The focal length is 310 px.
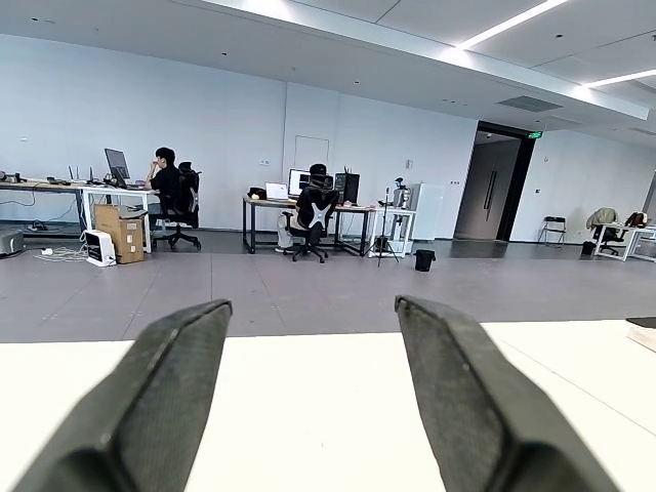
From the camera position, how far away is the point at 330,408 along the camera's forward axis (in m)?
0.29

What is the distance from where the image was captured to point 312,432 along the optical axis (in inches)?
10.29

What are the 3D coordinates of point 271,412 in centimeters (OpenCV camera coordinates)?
(-4.6, 12.4, 27.8)

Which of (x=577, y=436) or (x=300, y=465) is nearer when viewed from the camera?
(x=577, y=436)

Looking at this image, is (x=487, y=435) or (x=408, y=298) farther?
(x=408, y=298)

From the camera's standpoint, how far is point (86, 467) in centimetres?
5.1

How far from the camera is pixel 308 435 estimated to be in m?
0.26

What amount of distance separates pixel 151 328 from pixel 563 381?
448 millimetres

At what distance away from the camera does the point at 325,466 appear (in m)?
0.23

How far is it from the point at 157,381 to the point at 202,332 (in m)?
0.02

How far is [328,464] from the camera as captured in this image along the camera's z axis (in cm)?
23.3

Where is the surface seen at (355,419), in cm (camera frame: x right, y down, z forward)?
(2.9, 13.0, 27.7)

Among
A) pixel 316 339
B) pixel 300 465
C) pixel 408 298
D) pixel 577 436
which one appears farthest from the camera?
pixel 316 339

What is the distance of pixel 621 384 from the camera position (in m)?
0.37

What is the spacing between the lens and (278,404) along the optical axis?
0.945 ft

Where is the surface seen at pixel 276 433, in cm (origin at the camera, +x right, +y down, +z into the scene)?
(-3.8, 13.2, 25.7)

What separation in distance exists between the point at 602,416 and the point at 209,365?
403 millimetres

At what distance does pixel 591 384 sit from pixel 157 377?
473mm

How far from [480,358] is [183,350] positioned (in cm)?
6.3

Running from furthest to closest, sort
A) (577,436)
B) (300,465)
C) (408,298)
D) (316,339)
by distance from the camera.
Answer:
(316,339)
(300,465)
(408,298)
(577,436)

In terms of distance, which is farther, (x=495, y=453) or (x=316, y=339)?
(x=316, y=339)

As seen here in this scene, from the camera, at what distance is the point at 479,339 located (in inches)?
2.65

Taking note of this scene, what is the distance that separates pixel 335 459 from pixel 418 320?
0.20m
